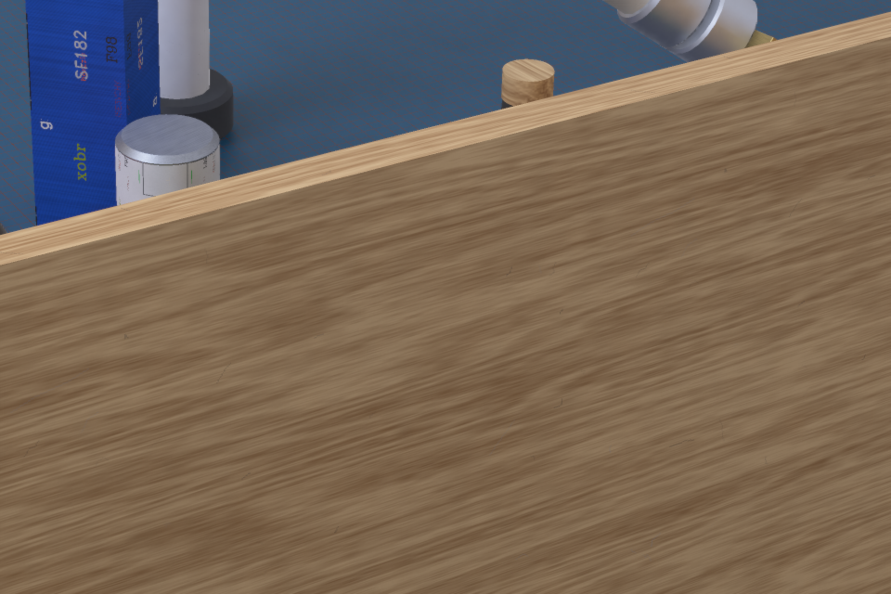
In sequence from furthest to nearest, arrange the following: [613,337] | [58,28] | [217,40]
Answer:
[217,40] > [58,28] > [613,337]

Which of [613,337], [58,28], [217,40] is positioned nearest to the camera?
[613,337]

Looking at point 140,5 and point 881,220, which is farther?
point 140,5

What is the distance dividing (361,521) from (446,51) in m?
1.07

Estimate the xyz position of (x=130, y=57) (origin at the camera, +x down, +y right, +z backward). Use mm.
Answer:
(-158, -208, -1795)

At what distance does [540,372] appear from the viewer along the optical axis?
3.684ft

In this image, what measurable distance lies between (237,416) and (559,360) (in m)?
0.15

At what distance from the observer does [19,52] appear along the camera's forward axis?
6.916ft

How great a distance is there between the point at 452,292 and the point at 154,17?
0.80m

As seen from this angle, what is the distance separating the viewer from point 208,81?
6.496 feet

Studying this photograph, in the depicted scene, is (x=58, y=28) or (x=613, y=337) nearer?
(x=613, y=337)

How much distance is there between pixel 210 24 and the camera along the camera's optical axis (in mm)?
2164

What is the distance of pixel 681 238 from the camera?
3.714 ft

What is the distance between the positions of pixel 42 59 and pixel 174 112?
0.17 metres

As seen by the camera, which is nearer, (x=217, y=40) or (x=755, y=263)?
(x=755, y=263)

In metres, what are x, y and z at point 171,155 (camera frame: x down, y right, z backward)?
(-0.088, -0.171, -1.701)

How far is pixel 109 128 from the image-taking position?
1.81m

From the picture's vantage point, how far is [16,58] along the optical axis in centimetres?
209.9

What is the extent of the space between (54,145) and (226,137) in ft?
0.64

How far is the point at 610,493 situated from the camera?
46.42 inches

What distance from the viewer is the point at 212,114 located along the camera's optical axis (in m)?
1.97

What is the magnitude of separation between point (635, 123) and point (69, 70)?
0.79 meters

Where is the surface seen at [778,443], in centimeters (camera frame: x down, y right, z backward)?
(6.6, 15.0, -122.5)
